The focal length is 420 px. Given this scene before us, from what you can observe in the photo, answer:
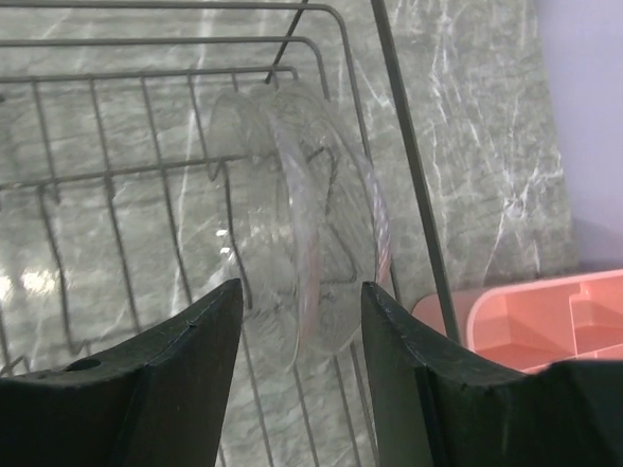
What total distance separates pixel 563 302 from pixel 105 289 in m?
0.340

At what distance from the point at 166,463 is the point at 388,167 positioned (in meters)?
0.309

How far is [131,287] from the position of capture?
275 mm

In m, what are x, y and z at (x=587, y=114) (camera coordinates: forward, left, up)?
(0.434, -0.290, 0.125)

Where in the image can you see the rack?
(416, 167)

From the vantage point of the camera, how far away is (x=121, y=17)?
288 millimetres

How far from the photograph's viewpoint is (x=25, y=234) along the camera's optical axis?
25.6 centimetres

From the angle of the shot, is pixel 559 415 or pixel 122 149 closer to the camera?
pixel 559 415

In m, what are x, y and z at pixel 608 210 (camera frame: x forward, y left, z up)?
(0.423, -0.306, 0.024)

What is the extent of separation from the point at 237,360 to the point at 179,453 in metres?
0.220

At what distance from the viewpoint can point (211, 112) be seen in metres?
0.304

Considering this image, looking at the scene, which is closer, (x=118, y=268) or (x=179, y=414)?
(x=179, y=414)

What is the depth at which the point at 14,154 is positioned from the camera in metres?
0.258

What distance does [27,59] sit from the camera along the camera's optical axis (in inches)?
10.45

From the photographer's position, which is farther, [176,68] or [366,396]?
[366,396]

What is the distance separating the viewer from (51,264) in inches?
10.23

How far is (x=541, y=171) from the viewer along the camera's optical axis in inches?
16.52

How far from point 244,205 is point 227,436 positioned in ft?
0.538
